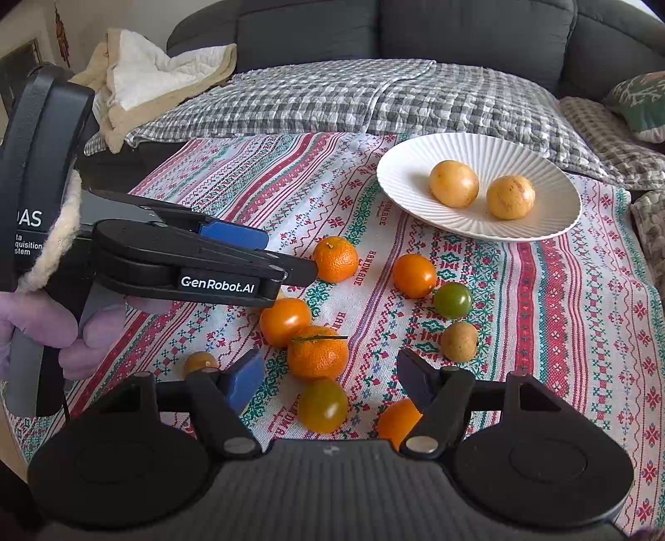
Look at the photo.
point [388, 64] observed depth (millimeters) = 659
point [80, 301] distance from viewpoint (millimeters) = 115
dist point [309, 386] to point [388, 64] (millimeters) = 818
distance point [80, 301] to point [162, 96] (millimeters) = 1075
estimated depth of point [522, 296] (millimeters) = 209
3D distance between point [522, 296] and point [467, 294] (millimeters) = 58
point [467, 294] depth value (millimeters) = 197
